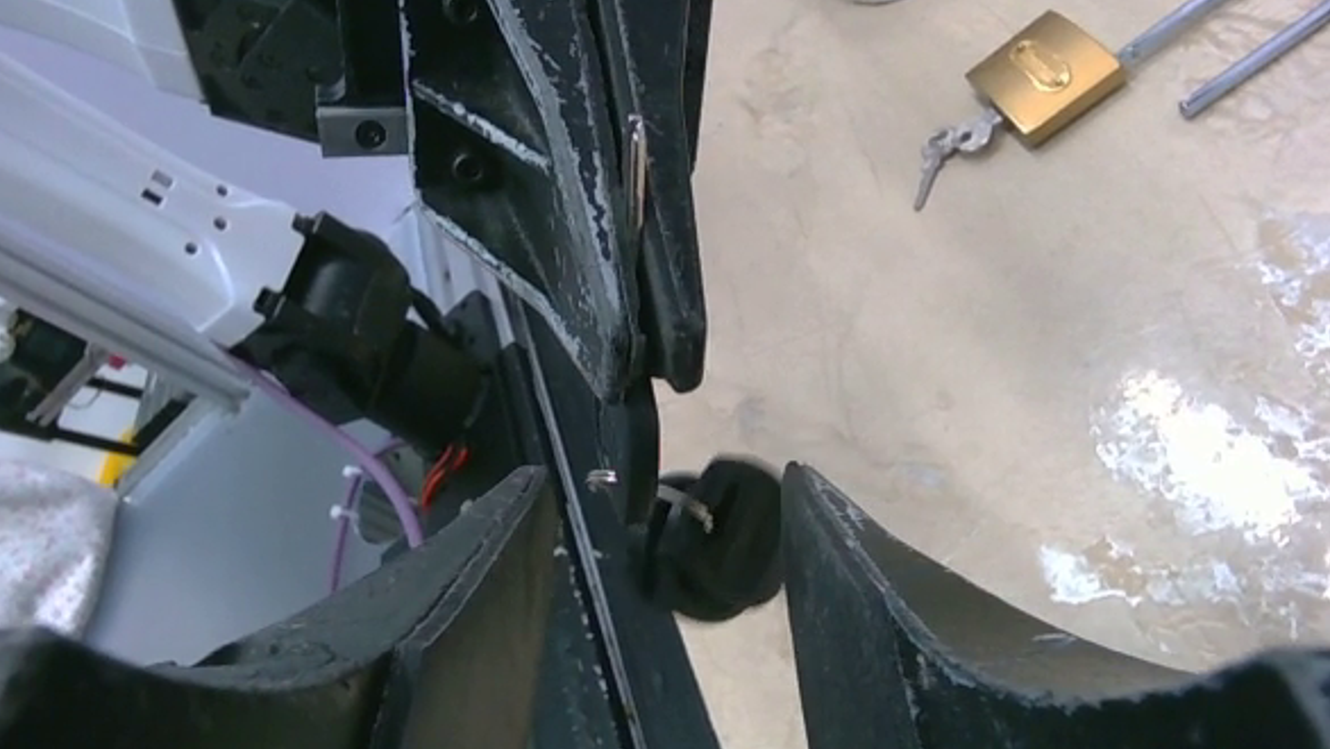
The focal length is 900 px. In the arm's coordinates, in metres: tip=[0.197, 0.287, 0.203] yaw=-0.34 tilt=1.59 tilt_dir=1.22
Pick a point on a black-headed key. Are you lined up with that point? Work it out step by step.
Black-headed key: pixel (713, 541)
Spot straight below the gripper: (729, 529)
Offset right in the picture ≈ -0.004 m
Offset up in the picture ≈ 0.000 m
Picture right, in the arm's axes = (cos(yaw), sin(yaw)) = (cos(-0.34), sin(-0.34)) = (0.943, -0.333)
Picture up, in the arm's axes = (-sin(yaw), cos(yaw)) = (0.333, 0.943)
Move = offset right × picture right + offset up × picture up = -0.004 × (0.943, -0.333) + 0.000 × (0.333, 0.943) = (-0.004, 0.001) m
Target = tip + move = (0.197, 0.287) + (-0.004, 0.001) = (0.193, 0.288) m
Distance to move = √((-0.004)² + 0.001²) = 0.004 m
Lined up (within 0.02 m)? 0.004 < 0.02, so yes
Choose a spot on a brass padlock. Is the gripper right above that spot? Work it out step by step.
Brass padlock: pixel (1042, 71)
Spot straight below the gripper: (729, 529)
Offset right in the picture ≈ 0.078 m
Offset up in the picture ≈ 0.264 m
Picture right, in the arm's axes = (cos(yaw), sin(yaw)) = (cos(-0.34), sin(-0.34)) = (0.943, -0.333)
Picture up, in the arm's axes = (-sin(yaw), cos(yaw)) = (0.333, 0.943)
Move = offset right × picture right + offset up × picture up = 0.078 × (0.943, -0.333) + 0.264 × (0.333, 0.943) = (0.161, 0.223) m
Target = tip + move = (0.197, 0.287) + (0.161, 0.223) = (0.358, 0.510) m
Distance to move = √(0.161² + 0.223²) = 0.275 m
Lined up (within 0.02 m)? 0.275 ≥ 0.02, so no
